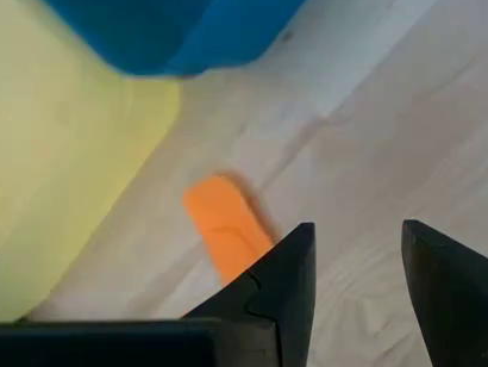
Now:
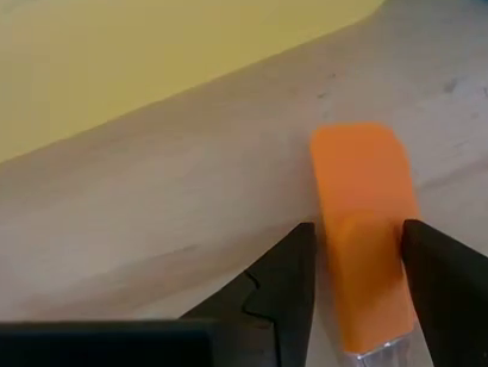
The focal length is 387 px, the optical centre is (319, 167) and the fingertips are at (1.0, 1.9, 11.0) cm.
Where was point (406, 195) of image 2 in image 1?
[242, 212]
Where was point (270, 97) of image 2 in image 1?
[159, 180]
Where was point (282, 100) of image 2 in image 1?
[164, 179]
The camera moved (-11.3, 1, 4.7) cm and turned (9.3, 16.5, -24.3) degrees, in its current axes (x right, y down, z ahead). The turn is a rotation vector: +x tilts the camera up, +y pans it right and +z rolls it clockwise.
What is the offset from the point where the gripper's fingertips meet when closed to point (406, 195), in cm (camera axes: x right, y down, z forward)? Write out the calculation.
Match in image 1: (242, 212)
Lens distortion: small
Without the rotation = (242, 212) rotated by (-9.3, -16.5, 24.3) degrees = (86, 218)
Shift in x = 86 - 406 = -320 px
Pixels from centre = 86 - 319 = -233 px
Depth = (focal length * move right - pixels from centre * move ahead) / shift = (387 * (-11.3) - (-233) * 4.7) / (-320) = (-4373.1 - (-1095.1)) / (-320) = -3278 / (-320) = 10.2 cm
Right of the camera = (x - centre x) * depth / focal length = (406 - 319) * 10.2 / 387 = 2.3 cm
Down from the camera = (y - centre y) * depth / focal length = (195 - 167) * 10.2 / 387 = 0.7 cm
Offset = (right, down, depth) - fingertips = (2.3, 0.7, 10.2) - (1.0, 1.9, 11.0) = (1.3, -1.2, -0.8) cm
Would the fingertips close on that exact spot? maybe
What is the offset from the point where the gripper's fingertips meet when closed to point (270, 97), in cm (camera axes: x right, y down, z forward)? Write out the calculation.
Match in image 1: (159, 180)
Lens distortion: small
Without the rotation = (159, 180) rotated by (-9.3, -16.5, 24.3) degrees = (5, 143)
Shift in x = 5 - 270 = -265 px
Pixels from centre = 5 - 319 = -314 px
Depth = (focal length * move right - pixels from centre * move ahead) / shift = (387 * (-11.3) - (-314) * 4.7) / (-265) = (-4373.1 - (-1475.8)) / (-265) = -2897.3 / (-265) = 10.9 cm
Right of the camera = (x - centre x) * depth / focal length = (270 - 319) * 10.9 / 387 = -1.4 cm
Down from the camera = (y - centre y) * depth / focal length = (97 - 167) * 10.9 / 387 = -2.0 cm
Offset = (right, down, depth) - fingertips = (-1.4, -2.0, 10.9) - (1.0, 1.9, 11.0) = (-2.4, -3.9, -0.1) cm
Would the fingertips close on that exact spot? no
